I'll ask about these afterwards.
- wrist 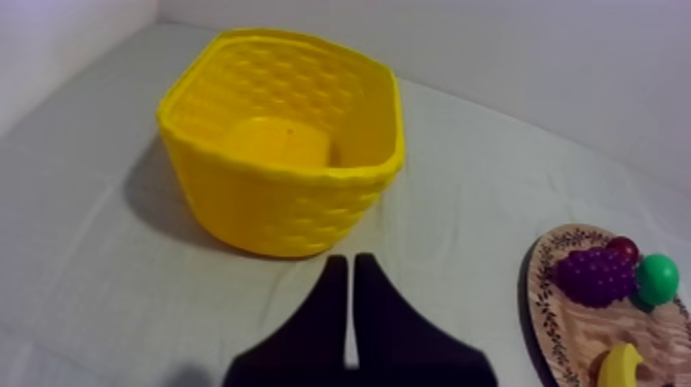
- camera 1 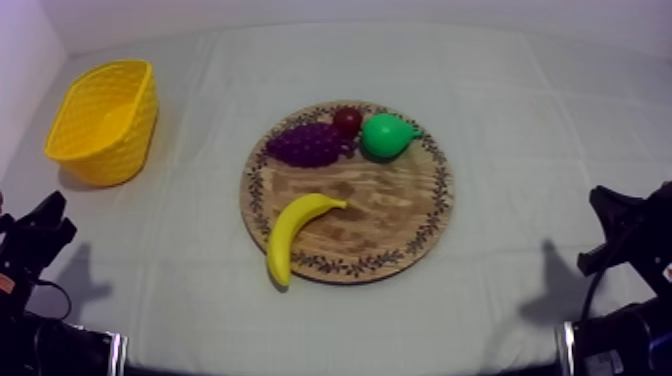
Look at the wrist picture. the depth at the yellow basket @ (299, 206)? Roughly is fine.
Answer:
around 28 centimeters
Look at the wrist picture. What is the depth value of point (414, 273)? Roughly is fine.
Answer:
around 38 centimeters
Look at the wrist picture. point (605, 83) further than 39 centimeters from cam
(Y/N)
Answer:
Y
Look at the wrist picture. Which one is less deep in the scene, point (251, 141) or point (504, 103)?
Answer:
point (251, 141)
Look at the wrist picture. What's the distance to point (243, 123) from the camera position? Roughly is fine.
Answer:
around 45 centimeters
